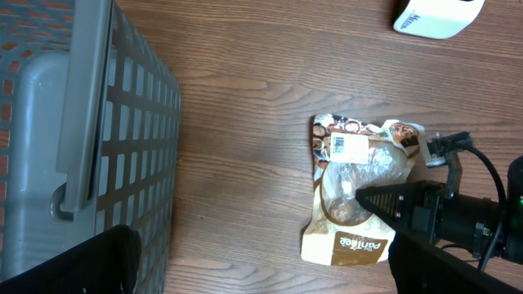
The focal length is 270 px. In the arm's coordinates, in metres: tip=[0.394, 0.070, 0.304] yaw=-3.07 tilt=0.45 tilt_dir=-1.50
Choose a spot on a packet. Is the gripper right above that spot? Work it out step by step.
Packet: pixel (365, 153)
Where the gripper would land: (262, 168)
Offset right in the image ≈ 0.150 m
Offset up in the image ≈ 0.024 m
Image right, in the arm's axes = (cos(yaw), sin(yaw)) = (cos(-3.07), sin(-3.07)) = (-0.997, -0.072)
Image up, in the arm's axes = (-sin(yaw), cos(yaw)) = (0.072, -0.997)
Move = offset right × image right + offset up × image up = 0.150 × (-0.997, -0.072) + 0.024 × (0.072, -0.997) = (-0.148, -0.035) m
Goal = tip + move = (0.394, 0.070) + (-0.148, -0.035) = (0.246, 0.035) m
Length of the move = √((-0.148)² + (-0.035)²) = 0.152 m
Lined up (within 0.02 m)? 0.152 ≥ 0.02, so no
